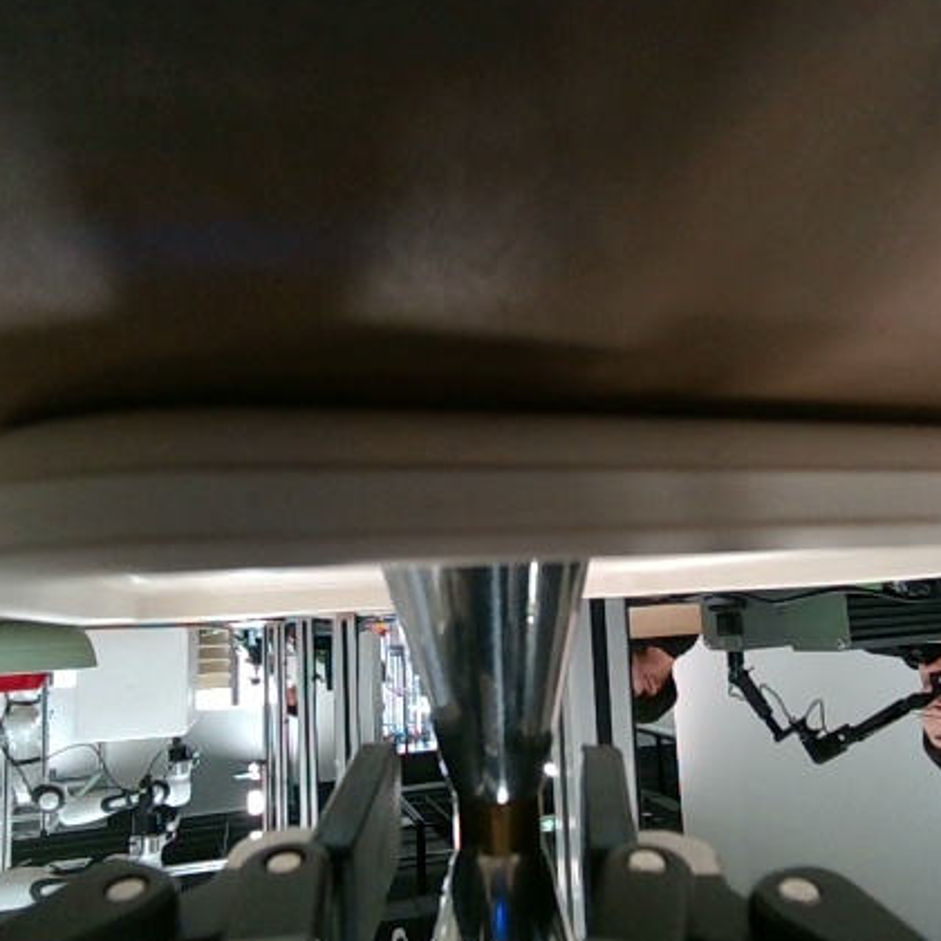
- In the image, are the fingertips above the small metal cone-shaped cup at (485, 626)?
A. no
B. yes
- A
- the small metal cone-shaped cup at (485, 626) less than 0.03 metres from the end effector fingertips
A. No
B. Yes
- A
